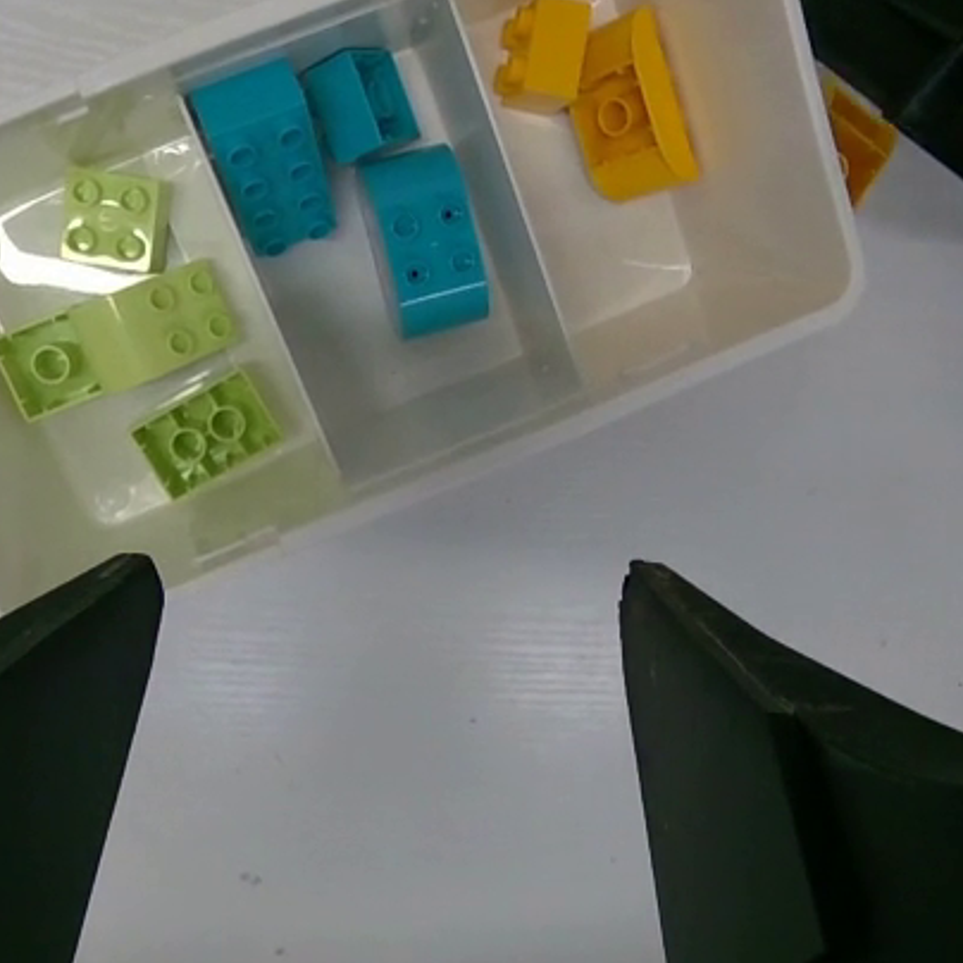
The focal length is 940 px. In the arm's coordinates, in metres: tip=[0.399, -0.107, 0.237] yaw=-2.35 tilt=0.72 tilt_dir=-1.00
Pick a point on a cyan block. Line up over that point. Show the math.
Cyan block: pixel (356, 91)
Going straight down, the gripper lands at: (296, 414)
Offset right in the image ≈ 0.019 m
Offset up in the image ≈ 0.110 m
Image right, in the arm's axes = (cos(yaw), sin(yaw)) = (cos(-2.35), sin(-2.35)) = (-0.703, -0.711)
Image up, in the arm's axes = (-sin(yaw), cos(yaw)) = (0.711, -0.703)
Move = offset right * image right + offset up * image up = 0.019 * (-0.703, -0.711) + 0.110 * (0.711, -0.703) = (0.065, -0.091) m
Goal = tip + move = (0.399, -0.107) + (0.065, -0.091) = (0.464, -0.198) m
Distance to move = sqrt(0.065^2 + (-0.091)^2) = 0.112 m
Already lined up (within 0.02 m)? 0.112 >= 0.02, so no
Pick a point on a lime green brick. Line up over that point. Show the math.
Lime green brick: pixel (225, 425)
Going straight down, the gripper lands at: (296, 414)
Offset right in the image ≈ -0.027 m
Offset up in the image ≈ -0.003 m
Image right, in the arm's axes = (cos(yaw), sin(yaw)) = (cos(-2.35), sin(-2.35)) = (-0.703, -0.711)
Image up, in the arm's axes = (-sin(yaw), cos(yaw)) = (0.711, -0.703)
Move = offset right * image right + offset up * image up = -0.027 * (-0.703, -0.711) + (-0.003) * (0.711, -0.703) = (0.017, 0.021) m
Goal = tip + move = (0.399, -0.107) + (0.017, 0.021) = (0.416, -0.086) m
Distance to move = sqrt(0.017^2 + 0.021^2) = 0.027 m
Already lined up (within 0.02 m)? 0.027 >= 0.02, so no
